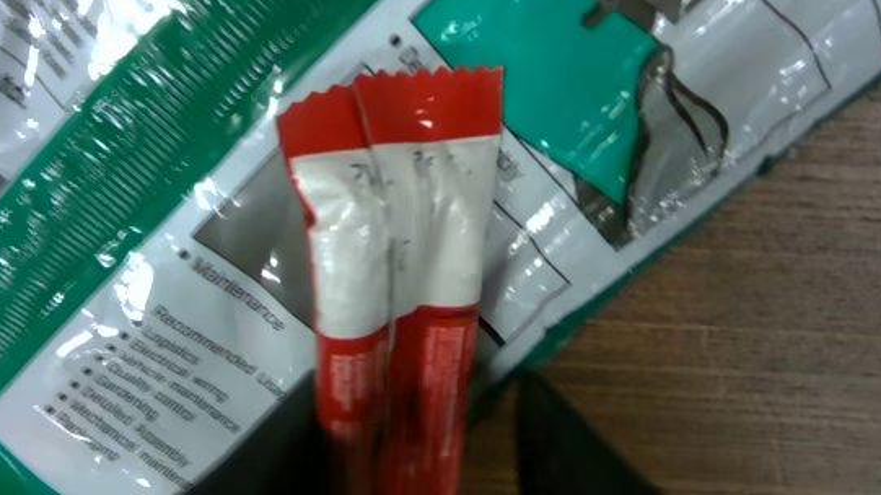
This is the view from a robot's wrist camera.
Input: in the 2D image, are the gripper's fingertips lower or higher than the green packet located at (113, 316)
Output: lower
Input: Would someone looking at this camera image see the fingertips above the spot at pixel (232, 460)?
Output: yes
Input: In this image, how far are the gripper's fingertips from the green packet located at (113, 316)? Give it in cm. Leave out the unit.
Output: 5.5
